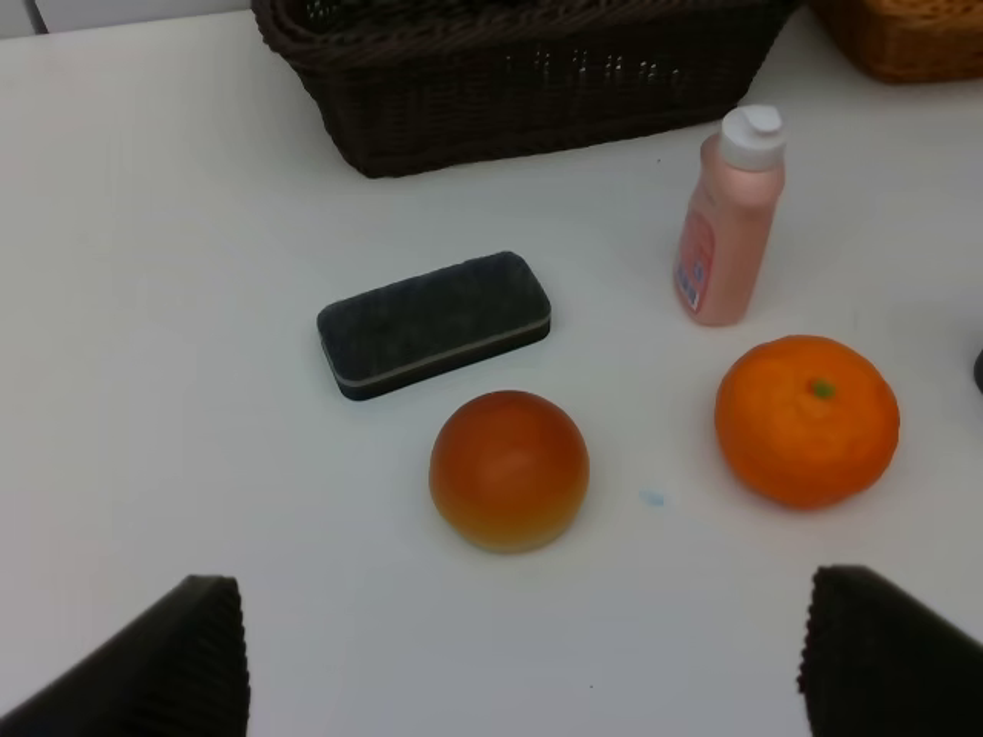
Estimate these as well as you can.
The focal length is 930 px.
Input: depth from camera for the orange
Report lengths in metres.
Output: 0.351 m
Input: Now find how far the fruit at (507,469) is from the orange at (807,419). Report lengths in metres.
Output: 0.114 m
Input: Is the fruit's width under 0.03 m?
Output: No
